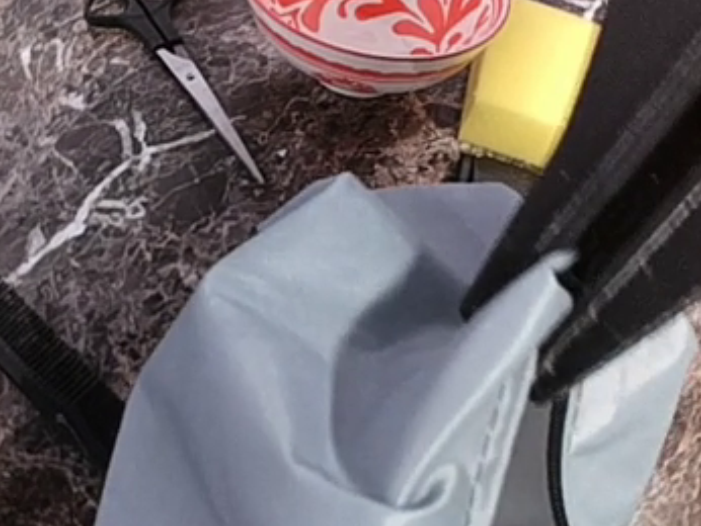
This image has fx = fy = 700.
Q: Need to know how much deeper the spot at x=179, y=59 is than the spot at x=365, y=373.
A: 0.217 metres
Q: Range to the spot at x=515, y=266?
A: 0.096 metres
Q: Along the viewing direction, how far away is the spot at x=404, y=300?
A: 0.107 metres
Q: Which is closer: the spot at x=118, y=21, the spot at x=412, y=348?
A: the spot at x=412, y=348
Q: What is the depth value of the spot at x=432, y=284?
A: 0.110 metres
